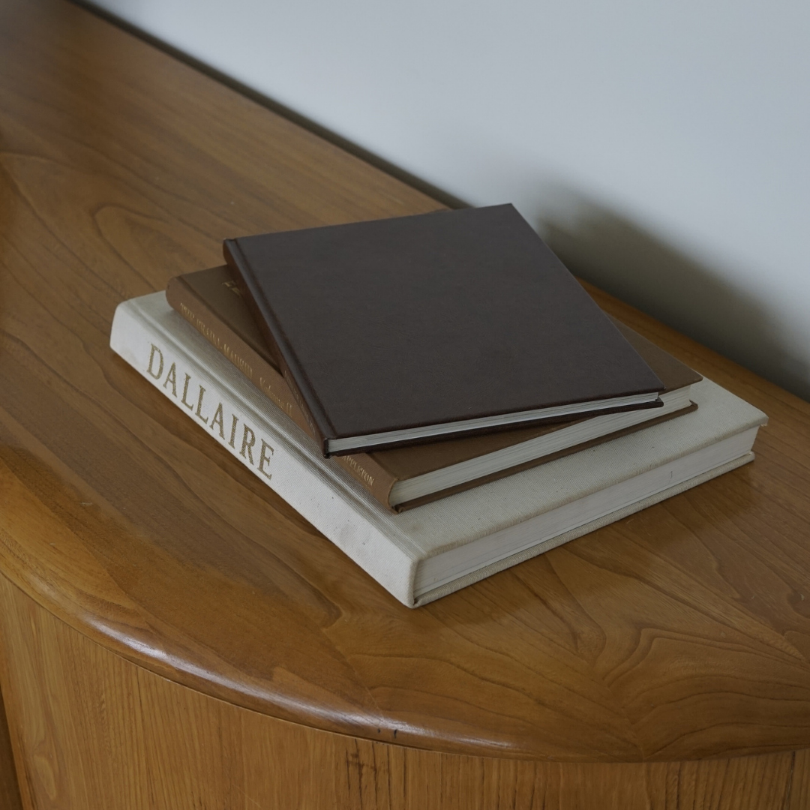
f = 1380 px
what is distance between the stack of book located at 431,391 and the brown hardcover book located at 413,461
(Unit: centimeters)
Around 4.4 cm
the depth at the white fabric book cover located at 451,520? (Unit: centimeters)
Around 68.5 cm
Assess if the stack of book located at 431,391 is at a larger distance from the camera than the spot at pixel 688,217. Return a boolean.
False
Please report the distance between the lens and the brown hardcover book located at 413,461. (Unit: centimeters)
Around 67.8 cm
Is distance camera to the book spine located at 261,445 smaller than 40 cm? Return a boolean.
False
